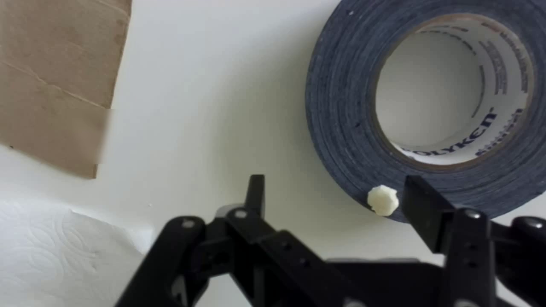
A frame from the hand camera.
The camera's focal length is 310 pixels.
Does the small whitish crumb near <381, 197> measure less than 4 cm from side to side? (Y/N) Y
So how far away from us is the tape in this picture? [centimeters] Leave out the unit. 17.6
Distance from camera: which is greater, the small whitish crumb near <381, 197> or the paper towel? paper towel
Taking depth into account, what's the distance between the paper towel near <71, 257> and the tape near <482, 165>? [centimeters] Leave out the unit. 33.6
